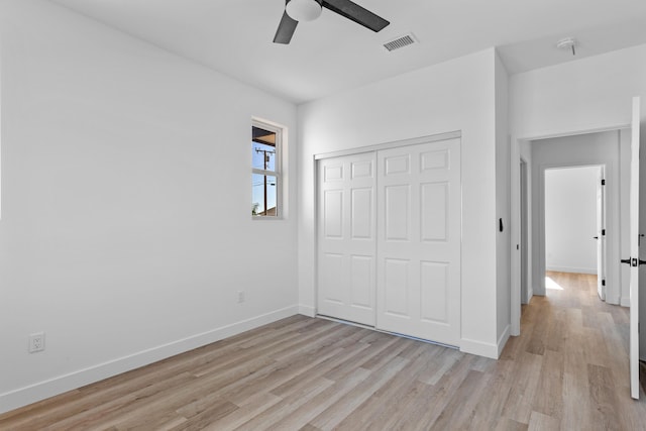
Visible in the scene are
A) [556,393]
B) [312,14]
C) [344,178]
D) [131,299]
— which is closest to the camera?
[312,14]

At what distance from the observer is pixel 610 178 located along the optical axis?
5.12 m

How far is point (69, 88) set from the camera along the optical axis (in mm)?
2580

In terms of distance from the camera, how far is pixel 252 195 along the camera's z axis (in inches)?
161

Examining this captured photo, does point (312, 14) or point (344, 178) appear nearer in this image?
point (312, 14)

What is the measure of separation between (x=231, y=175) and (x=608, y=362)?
3.97 m

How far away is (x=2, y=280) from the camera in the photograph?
2270mm

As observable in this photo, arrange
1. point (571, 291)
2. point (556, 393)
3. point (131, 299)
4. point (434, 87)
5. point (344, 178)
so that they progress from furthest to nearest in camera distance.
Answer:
point (571, 291)
point (344, 178)
point (434, 87)
point (131, 299)
point (556, 393)

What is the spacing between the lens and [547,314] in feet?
14.7

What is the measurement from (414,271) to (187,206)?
2434 millimetres

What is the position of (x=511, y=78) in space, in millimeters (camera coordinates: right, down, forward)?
(2034, -1483, 3688)

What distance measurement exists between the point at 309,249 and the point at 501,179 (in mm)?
2404

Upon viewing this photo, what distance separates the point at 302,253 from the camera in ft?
15.1

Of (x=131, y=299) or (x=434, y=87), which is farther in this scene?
(x=434, y=87)

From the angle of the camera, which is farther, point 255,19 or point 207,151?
point 207,151

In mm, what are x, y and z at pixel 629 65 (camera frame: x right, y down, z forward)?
(2774, -1362, 3090)

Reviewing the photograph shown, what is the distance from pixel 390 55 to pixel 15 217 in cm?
329

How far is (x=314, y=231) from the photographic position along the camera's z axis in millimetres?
4492

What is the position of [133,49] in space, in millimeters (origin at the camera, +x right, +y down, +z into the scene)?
(-1639, -1433, 2955)

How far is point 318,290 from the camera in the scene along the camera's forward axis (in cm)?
452

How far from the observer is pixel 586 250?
24.9 feet

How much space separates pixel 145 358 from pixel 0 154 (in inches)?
74.9

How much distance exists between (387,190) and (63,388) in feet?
11.0
